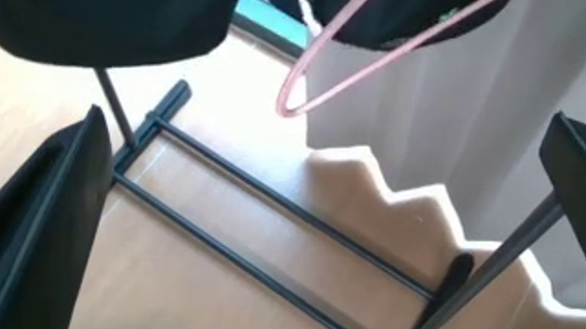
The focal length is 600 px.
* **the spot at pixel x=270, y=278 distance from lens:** 48.1 in
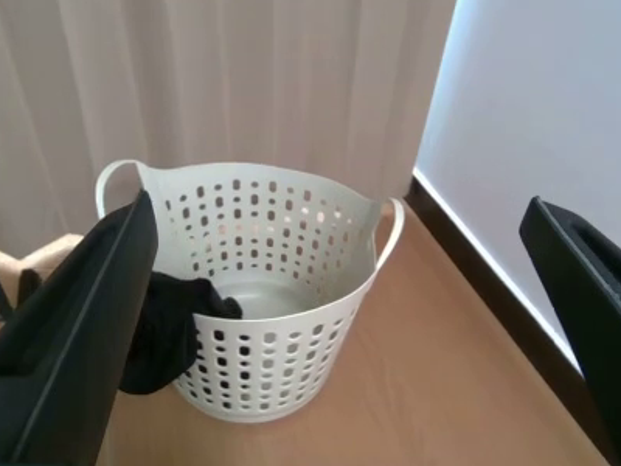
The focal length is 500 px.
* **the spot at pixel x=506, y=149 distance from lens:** 41.2 in
